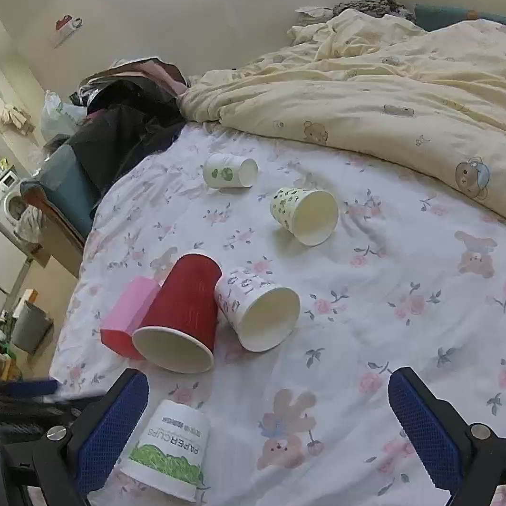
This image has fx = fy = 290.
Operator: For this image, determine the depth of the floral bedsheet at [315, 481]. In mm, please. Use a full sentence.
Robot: The floral bedsheet at [315, 481] has a depth from the camera of 194 mm.
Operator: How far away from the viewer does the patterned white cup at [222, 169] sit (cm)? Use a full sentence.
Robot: From the lens, the patterned white cup at [222, 169] is about 47.1 cm away.
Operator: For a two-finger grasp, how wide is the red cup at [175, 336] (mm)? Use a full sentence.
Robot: A grasp on the red cup at [175, 336] requires a jaw opening of about 70 mm.
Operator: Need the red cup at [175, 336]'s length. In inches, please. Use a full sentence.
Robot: The length of the red cup at [175, 336] is about 5.1 in.
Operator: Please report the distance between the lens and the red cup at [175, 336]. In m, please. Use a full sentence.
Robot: The range from the camera to the red cup at [175, 336] is 0.258 m.
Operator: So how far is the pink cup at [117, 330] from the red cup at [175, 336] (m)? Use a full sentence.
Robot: The segment joining the pink cup at [117, 330] and the red cup at [175, 336] has a length of 0.095 m.
